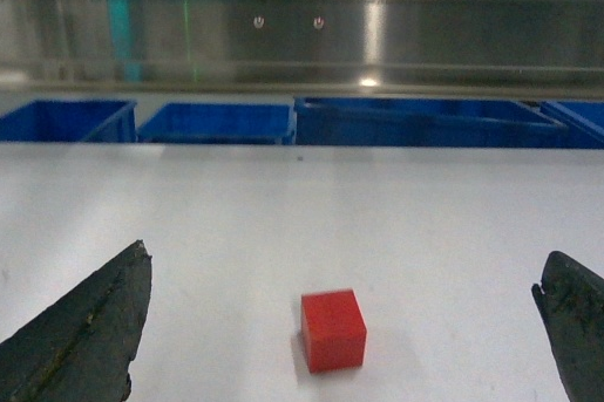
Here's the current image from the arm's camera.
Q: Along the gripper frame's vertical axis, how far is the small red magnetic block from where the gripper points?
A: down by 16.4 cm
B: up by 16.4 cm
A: A
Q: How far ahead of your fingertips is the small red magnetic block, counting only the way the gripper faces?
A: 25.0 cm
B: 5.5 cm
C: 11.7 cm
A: C
